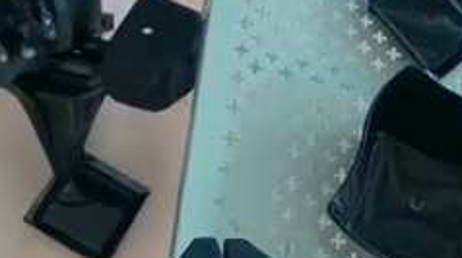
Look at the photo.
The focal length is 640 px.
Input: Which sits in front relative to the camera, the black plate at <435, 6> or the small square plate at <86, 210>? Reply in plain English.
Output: The black plate is in front.
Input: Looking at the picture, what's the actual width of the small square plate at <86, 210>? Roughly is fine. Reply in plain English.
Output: Probably around 6 centimetres.
